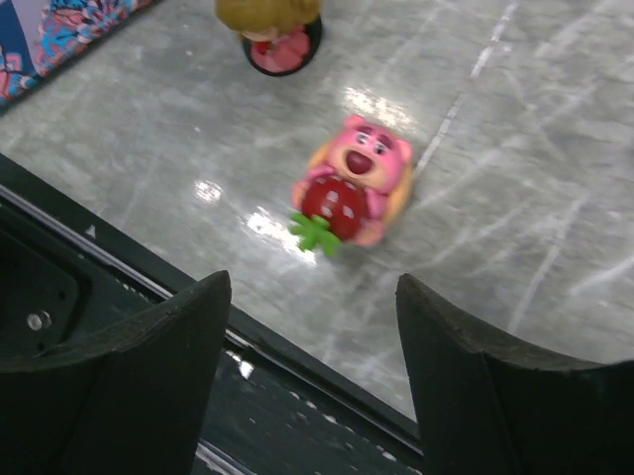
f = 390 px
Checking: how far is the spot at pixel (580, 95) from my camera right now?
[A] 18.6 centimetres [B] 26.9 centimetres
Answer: A
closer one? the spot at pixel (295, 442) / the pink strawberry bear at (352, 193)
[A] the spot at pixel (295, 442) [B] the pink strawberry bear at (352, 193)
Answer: B
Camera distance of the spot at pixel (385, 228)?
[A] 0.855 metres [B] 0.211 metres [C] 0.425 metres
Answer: B
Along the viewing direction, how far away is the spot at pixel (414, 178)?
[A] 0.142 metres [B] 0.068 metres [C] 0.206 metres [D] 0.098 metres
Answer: C
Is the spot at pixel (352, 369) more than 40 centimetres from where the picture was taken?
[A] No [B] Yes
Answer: A
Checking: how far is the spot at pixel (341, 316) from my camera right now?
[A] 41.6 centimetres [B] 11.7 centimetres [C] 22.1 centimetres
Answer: C
